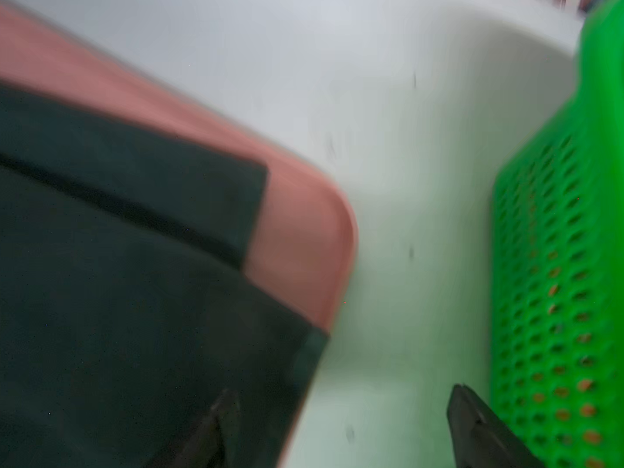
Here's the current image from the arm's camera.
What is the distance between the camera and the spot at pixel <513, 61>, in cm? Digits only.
22.1
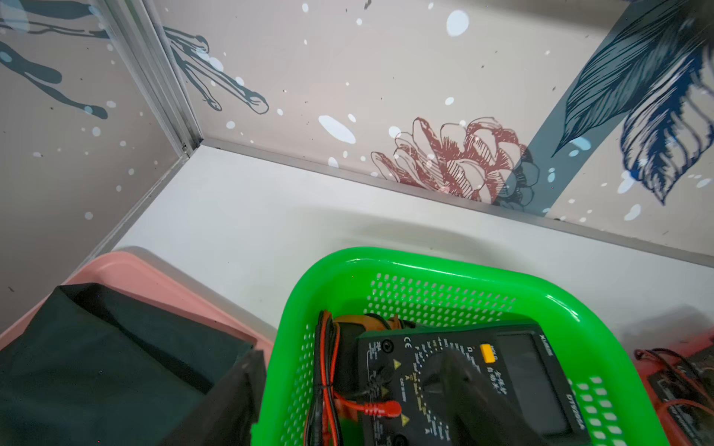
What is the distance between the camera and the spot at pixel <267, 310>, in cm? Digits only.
28.1
